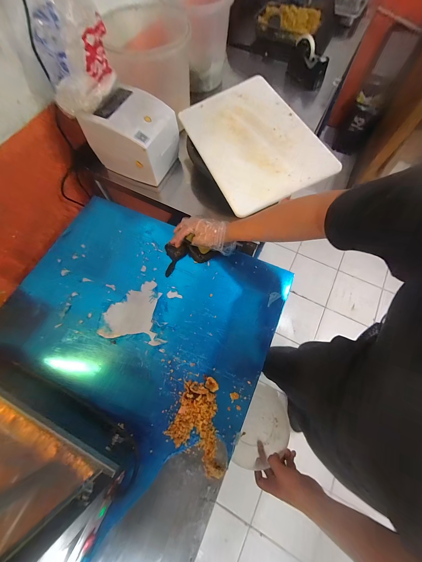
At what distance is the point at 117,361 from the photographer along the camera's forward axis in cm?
50.9

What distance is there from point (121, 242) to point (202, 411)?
0.490m

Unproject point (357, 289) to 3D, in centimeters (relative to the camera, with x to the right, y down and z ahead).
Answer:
(96.8, 5.9, 141.3)

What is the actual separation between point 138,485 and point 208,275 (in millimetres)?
460

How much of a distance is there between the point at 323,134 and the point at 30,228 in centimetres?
252.2

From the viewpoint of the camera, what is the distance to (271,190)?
22.18 inches

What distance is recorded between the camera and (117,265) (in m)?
0.602

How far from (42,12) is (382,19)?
1911 mm

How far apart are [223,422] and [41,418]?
333 millimetres

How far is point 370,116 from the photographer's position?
1654 mm

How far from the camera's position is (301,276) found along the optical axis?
4.872ft

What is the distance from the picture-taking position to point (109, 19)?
2.017 feet

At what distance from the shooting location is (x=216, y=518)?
48.16 inches

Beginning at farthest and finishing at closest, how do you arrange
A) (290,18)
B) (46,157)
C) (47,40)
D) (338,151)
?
(338,151), (290,18), (46,157), (47,40)

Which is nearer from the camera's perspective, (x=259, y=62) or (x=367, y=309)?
(x=259, y=62)

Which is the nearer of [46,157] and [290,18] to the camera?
[46,157]

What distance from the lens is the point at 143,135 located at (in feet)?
1.870

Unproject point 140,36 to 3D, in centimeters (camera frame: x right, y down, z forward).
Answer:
(-22.3, -77.4, 67.8)

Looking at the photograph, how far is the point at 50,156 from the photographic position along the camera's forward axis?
65.4cm

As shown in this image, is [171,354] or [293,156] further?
[293,156]

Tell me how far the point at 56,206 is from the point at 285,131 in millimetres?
779

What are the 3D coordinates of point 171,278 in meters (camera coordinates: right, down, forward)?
(-0.107, -0.006, 0.579)

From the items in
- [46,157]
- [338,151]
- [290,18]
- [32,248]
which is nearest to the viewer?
[46,157]
